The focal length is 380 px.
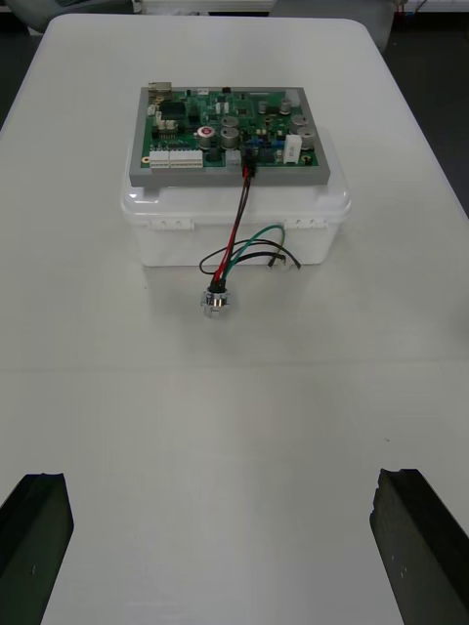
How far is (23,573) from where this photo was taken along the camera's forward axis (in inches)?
3.19

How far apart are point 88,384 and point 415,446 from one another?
0.346 meters

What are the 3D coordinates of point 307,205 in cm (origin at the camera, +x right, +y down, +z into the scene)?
(7.9, -11.0, 39.8)

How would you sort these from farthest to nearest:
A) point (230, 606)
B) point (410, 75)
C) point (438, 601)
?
point (410, 75) > point (230, 606) > point (438, 601)

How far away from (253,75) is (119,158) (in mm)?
352

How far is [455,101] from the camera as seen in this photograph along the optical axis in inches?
79.98

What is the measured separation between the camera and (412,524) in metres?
0.087

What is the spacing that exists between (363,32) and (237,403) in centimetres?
94.1

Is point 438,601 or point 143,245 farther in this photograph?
point 143,245

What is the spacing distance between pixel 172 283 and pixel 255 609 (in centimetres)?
34.2

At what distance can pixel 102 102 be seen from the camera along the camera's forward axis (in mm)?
687

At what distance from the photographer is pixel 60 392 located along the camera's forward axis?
40.1 centimetres

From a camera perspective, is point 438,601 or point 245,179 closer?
point 438,601

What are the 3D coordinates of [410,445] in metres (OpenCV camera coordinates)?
(0.184, 0.138, 0.389)

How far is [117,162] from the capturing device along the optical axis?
0.602 m

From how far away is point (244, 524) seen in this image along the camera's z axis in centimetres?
34.6

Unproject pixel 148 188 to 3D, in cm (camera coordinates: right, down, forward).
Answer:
(-8.6, -12.6, 39.4)

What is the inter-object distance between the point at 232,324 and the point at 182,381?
0.090m

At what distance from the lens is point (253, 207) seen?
0.396m

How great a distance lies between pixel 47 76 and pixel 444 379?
0.847 metres

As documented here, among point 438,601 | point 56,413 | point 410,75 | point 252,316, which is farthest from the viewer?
point 410,75

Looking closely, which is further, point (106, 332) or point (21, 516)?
point (106, 332)

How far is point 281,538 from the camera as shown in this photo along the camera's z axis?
13.45 inches
